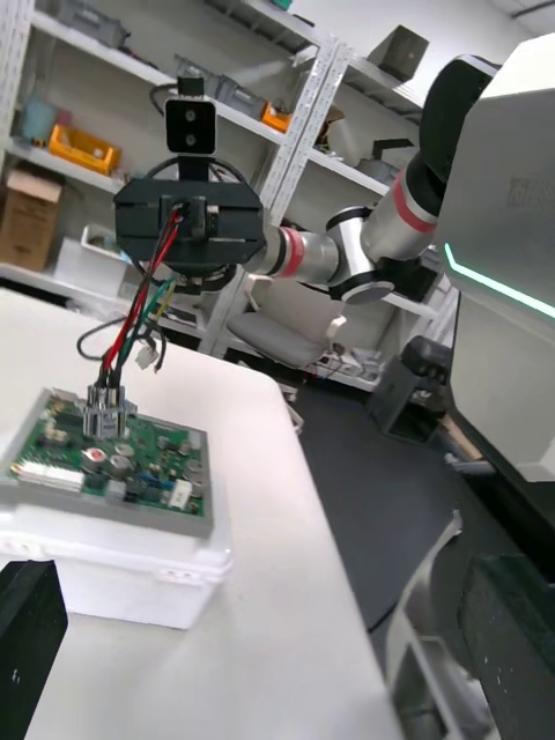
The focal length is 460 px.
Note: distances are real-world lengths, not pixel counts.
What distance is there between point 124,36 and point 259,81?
83.1cm

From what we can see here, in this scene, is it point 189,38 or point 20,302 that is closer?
point 20,302

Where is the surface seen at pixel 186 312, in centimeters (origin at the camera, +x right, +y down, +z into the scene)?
(-59.5, -38.2, 311.4)

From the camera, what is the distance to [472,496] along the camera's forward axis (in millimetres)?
365

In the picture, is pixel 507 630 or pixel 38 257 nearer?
pixel 507 630

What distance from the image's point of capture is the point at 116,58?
225.3 cm

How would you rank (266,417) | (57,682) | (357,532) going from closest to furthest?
(57,682) → (266,417) → (357,532)

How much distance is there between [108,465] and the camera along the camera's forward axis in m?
0.429

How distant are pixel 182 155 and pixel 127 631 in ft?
1.488

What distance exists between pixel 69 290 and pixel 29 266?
256 mm

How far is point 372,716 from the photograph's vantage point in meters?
0.482

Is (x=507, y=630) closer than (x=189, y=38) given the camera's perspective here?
Yes

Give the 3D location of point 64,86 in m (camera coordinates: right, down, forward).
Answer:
(-1.217, -1.645, 2.608)

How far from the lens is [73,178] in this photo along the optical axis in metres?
2.702

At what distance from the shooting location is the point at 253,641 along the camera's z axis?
0.504 meters

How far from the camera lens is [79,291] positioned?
2.719 m

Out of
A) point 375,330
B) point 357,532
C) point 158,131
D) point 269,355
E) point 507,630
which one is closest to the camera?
point 507,630

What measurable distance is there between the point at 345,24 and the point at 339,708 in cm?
320.8

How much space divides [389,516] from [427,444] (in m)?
1.177

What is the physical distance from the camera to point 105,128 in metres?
2.738

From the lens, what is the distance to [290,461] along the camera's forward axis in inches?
35.15

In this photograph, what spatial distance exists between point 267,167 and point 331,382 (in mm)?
1559

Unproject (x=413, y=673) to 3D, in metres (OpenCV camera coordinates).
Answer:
(0.149, 0.327, 0.479)
